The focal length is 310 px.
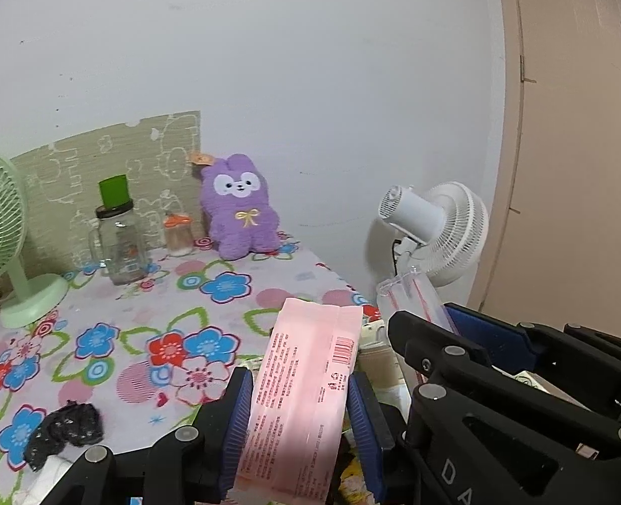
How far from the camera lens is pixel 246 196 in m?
0.566

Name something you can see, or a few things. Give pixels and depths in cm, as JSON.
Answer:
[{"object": "floral tablecloth", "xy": [143, 338], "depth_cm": 35.4}, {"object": "small orange-lidded jar", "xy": [178, 237], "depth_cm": 56.0}, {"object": "flat pink packet", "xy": [304, 397], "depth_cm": 10.9}, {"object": "purple plush bunny", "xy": [241, 211], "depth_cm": 55.5}, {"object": "black crumpled cloth", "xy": [62, 427], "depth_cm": 18.2}, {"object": "green lid", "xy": [114, 192], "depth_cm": 42.8}]

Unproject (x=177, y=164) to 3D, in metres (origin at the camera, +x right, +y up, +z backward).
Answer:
(-0.271, 0.191, -0.585)

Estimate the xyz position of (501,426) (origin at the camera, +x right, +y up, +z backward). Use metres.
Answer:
(0.043, -0.036, -0.050)

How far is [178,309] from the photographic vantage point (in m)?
0.414

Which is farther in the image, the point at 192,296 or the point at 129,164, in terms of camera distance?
the point at 129,164

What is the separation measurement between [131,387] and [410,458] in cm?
32.6

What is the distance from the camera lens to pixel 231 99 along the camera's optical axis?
0.583 meters

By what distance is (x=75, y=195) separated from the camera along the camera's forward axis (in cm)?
49.3

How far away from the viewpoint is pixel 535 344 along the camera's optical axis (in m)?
0.096

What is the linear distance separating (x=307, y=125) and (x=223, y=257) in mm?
366

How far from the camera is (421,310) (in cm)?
13.6

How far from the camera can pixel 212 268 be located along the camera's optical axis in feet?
1.739

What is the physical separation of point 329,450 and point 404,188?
67.9 cm

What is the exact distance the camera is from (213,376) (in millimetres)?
303

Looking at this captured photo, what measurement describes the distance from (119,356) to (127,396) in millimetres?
72

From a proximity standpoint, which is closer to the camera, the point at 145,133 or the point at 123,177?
the point at 123,177

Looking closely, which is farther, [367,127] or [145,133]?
[367,127]
